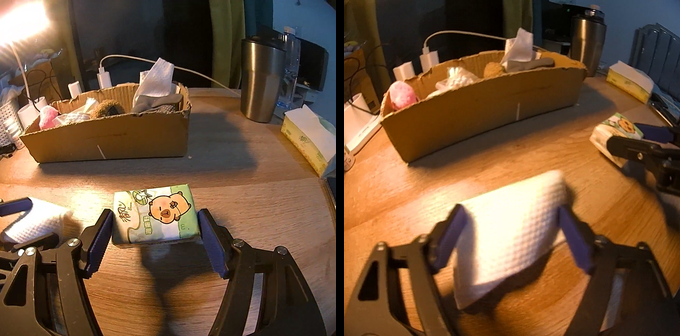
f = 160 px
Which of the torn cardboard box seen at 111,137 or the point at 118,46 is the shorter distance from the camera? The torn cardboard box seen at 111,137
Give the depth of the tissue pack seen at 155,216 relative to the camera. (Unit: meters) 0.111 m
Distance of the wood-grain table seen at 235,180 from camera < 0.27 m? Yes
